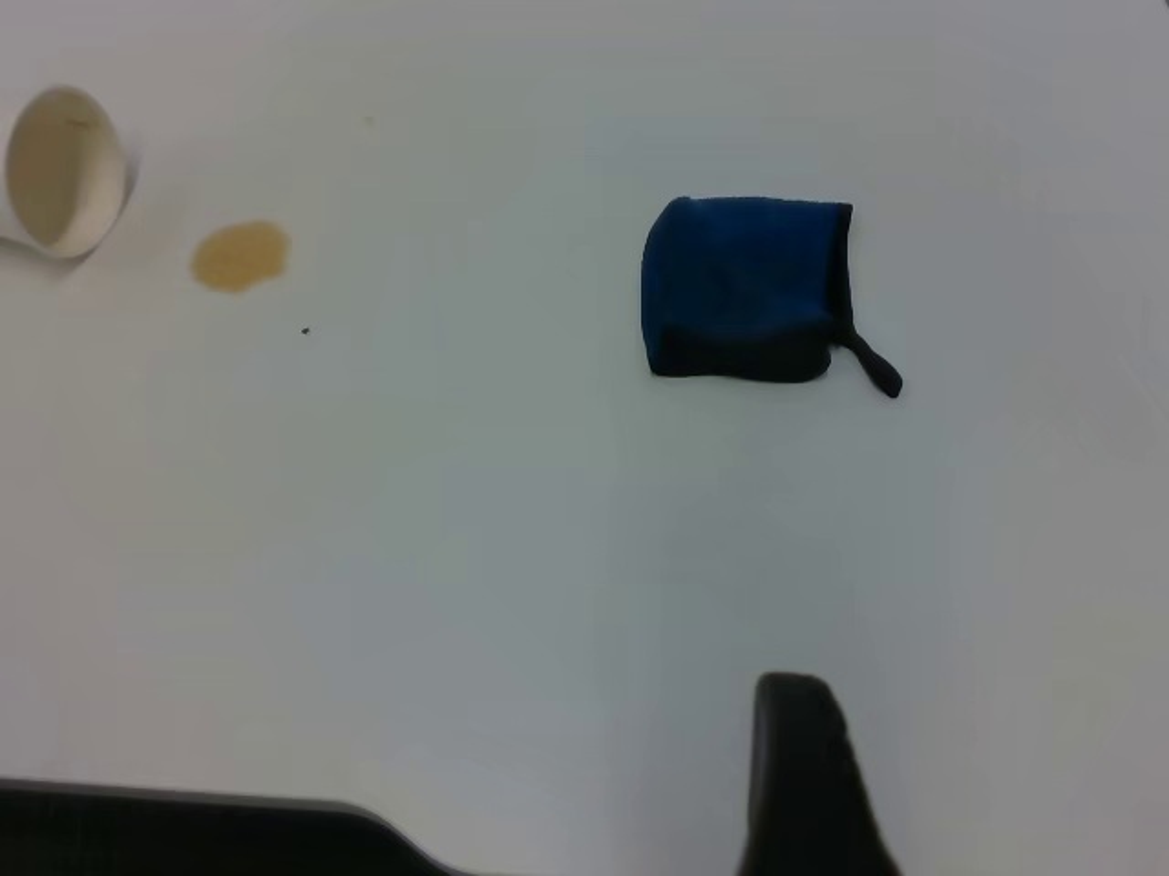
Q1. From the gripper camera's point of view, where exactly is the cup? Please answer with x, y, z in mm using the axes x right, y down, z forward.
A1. (-282, -141, 619)

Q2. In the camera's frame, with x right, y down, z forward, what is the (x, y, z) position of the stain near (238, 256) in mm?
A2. (-188, -107, 626)

